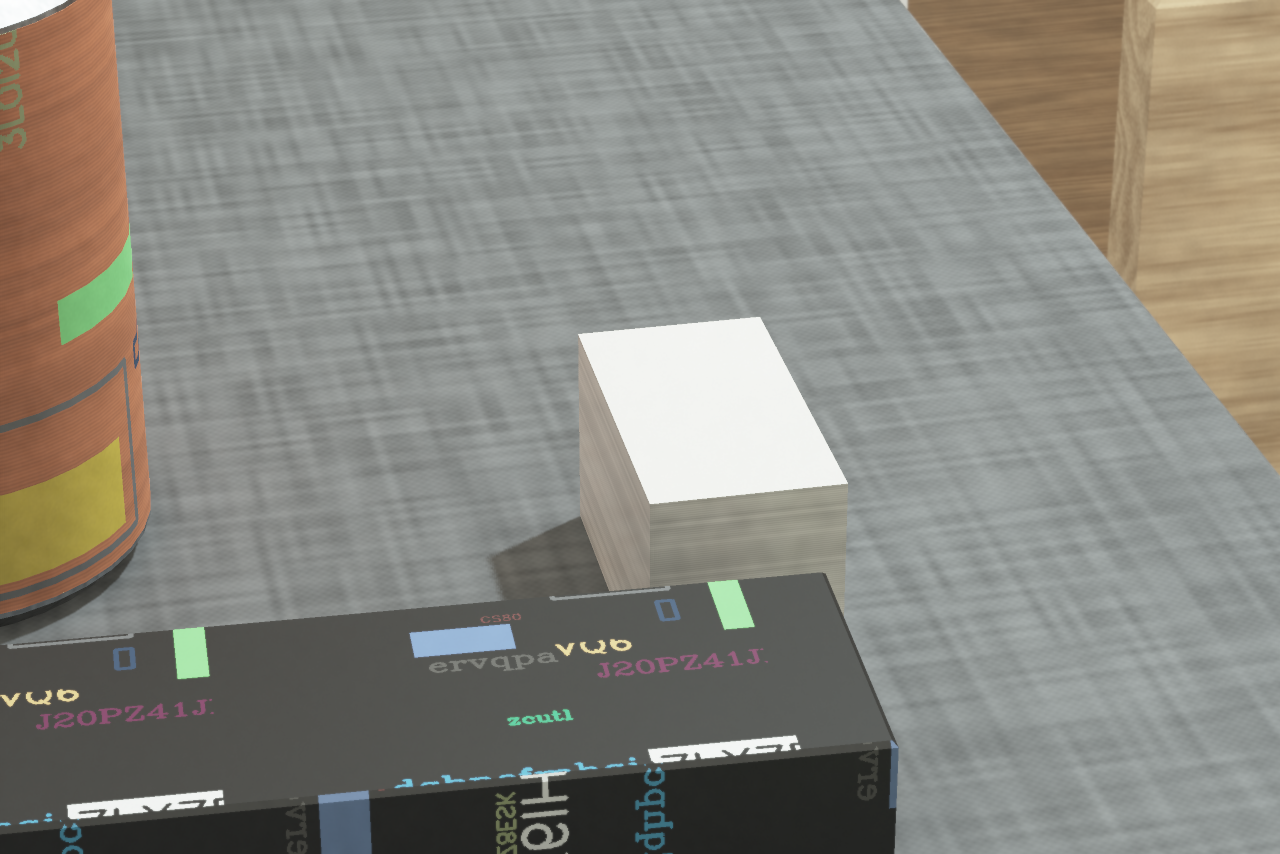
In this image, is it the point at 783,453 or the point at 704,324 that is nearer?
the point at 783,453

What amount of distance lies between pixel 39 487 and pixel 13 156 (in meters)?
0.059

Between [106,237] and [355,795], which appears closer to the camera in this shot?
[355,795]

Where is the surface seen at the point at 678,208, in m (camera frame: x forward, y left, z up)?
(0.727, -0.008, 0.045)

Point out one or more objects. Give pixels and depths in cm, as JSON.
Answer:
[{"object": "block", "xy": [703, 460], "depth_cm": 55.8}]

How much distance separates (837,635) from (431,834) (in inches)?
2.74

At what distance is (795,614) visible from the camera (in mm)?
515

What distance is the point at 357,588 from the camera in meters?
0.593

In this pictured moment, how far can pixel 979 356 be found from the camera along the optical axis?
2.191ft

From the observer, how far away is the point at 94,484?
0.580 m

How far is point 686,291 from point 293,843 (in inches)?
9.42

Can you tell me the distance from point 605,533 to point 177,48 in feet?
0.848

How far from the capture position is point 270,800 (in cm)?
47.3

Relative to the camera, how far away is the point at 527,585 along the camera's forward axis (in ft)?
1.948

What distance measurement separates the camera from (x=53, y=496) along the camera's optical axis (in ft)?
1.881

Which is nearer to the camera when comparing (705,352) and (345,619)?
(345,619)

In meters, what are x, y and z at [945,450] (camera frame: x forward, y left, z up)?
(0.635, -0.055, -0.004)

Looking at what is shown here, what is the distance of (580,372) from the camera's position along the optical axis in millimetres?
599
